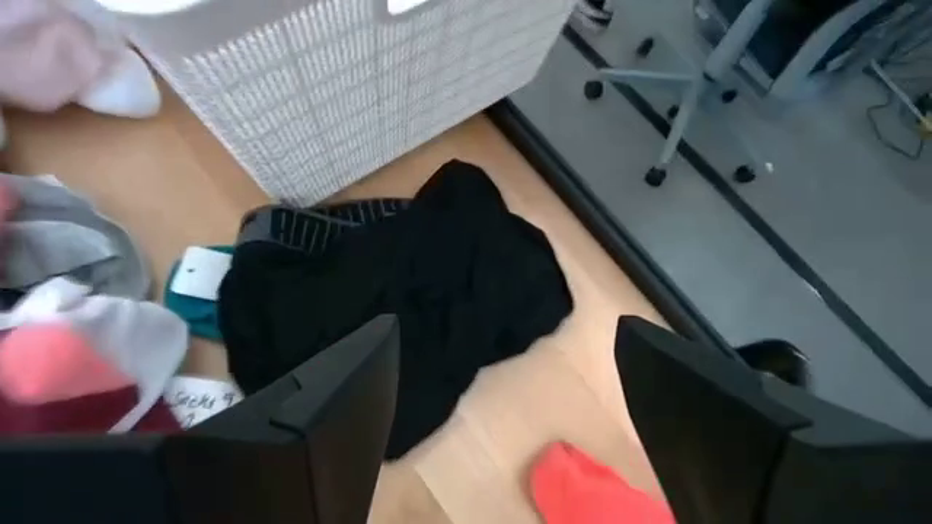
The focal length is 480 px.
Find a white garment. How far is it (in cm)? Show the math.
Pixel: (137, 334)
Endpoints: (45, 282), (162, 391)
Size in the image = √((162 - 45)² + (391 - 282)²) = 160 px
Physical size ≈ 8.0 cm
Distance = focal length · physical size / size in the image = 480 · 8.0 / 160 = 24.0 cm
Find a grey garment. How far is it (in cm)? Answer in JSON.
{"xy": [63, 240], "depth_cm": 29.3}
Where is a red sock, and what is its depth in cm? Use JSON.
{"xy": [584, 495], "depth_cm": 31.5}
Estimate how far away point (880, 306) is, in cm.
151.7
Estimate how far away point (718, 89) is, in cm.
160.3
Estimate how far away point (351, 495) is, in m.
0.077
